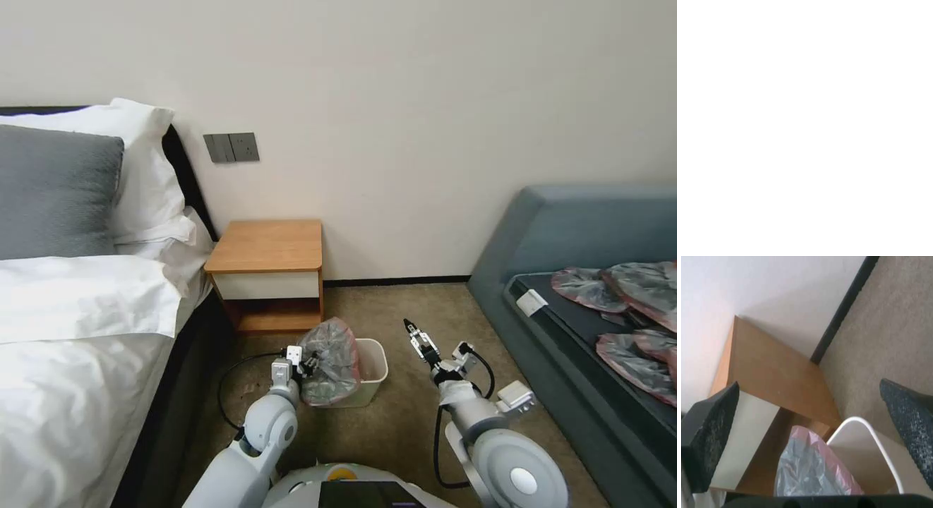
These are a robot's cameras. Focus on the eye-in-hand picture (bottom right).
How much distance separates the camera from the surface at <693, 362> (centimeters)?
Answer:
Approx. 70.3cm
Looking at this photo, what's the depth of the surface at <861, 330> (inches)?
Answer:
Approx. 28.0in
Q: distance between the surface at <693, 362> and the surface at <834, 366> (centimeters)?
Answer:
Approx. 62.5cm
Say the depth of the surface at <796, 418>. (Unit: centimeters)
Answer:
Approx. 82.9cm
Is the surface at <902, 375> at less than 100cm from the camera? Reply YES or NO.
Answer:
YES
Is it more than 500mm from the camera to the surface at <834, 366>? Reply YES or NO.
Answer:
YES
